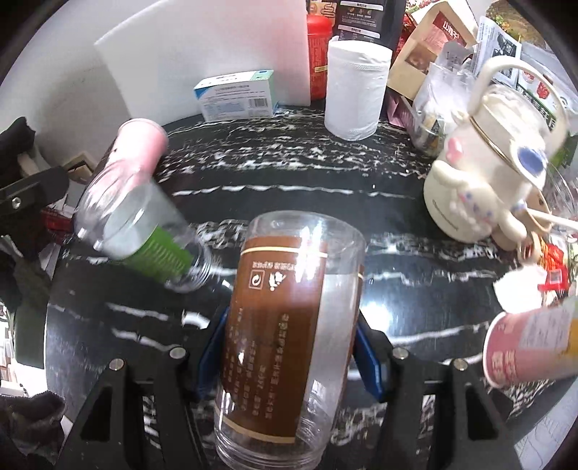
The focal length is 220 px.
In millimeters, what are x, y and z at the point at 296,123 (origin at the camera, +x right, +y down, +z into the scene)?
(13, -192, 299)

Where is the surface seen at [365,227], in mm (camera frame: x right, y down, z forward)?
(80, -22, 219)

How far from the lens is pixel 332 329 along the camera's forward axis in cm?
7.9

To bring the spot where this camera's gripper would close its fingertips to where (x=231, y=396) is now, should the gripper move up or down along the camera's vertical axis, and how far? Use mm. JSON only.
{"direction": "down", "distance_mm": 23}

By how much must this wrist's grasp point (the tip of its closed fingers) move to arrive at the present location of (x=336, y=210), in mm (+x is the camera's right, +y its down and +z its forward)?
(51, -78, 101)

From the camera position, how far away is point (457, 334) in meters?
0.16

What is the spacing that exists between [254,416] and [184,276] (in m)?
0.14

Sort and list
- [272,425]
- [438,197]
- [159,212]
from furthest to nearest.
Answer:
[438,197], [159,212], [272,425]

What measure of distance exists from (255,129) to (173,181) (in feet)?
0.47

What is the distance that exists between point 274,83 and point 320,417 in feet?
1.26

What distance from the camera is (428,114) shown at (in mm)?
204

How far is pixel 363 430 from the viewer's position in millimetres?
141

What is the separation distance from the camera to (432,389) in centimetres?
5.9

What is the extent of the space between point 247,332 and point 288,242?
0.04 meters

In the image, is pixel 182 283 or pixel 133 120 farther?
pixel 133 120

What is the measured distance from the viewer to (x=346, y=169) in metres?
0.25

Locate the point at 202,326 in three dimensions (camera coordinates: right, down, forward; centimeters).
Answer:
(-8.1, 7.3, 19.2)

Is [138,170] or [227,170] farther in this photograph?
[227,170]

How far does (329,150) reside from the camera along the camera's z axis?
26.9 cm

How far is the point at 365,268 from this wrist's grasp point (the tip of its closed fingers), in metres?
0.11

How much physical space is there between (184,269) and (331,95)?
26.7 centimetres

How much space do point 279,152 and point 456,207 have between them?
22.1 centimetres

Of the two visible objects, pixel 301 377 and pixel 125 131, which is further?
pixel 125 131

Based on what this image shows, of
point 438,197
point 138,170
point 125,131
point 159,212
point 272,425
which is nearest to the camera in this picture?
point 272,425

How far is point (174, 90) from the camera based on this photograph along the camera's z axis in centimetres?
28.3

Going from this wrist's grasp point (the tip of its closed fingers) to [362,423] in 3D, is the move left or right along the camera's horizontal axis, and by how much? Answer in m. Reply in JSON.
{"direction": "right", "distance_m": 0.065}

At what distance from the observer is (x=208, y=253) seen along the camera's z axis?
0.21m
